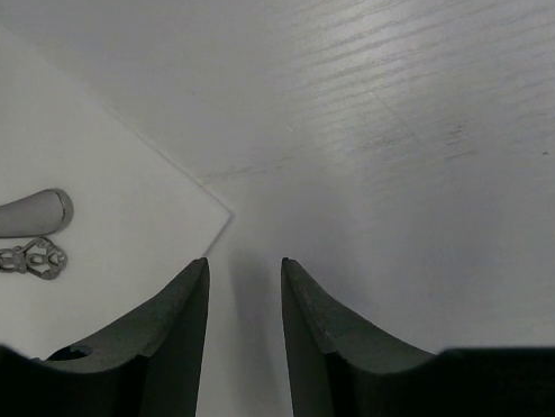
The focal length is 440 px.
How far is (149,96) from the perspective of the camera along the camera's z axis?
0.17m

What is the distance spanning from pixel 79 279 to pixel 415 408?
185mm

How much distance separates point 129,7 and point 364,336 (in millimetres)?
149

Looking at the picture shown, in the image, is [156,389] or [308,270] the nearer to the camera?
[156,389]

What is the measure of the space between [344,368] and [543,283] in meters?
0.12

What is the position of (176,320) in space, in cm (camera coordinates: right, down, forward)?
(-2.2, 2.5, 9.4)

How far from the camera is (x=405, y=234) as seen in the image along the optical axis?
0.522ft

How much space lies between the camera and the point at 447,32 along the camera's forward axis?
0.15 metres

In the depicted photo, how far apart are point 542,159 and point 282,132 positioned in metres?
0.09

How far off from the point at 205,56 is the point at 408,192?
0.291 ft

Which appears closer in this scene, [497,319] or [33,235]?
[497,319]

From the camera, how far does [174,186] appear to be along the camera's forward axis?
17.6 centimetres

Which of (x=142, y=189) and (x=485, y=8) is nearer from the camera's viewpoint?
(x=485, y=8)

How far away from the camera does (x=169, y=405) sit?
3.45 inches

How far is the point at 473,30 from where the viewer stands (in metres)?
0.14

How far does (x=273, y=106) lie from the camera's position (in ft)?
0.54

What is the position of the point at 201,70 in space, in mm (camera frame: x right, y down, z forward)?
(-29, -52, 166)

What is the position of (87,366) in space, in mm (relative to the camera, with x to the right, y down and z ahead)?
(-28, 23, 60)

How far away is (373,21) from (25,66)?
0.14 metres

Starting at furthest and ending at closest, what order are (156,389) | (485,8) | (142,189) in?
(142,189)
(485,8)
(156,389)

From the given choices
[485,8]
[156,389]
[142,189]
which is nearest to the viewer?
[156,389]

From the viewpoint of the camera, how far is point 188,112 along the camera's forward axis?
0.17 metres

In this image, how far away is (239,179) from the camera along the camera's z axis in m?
0.17
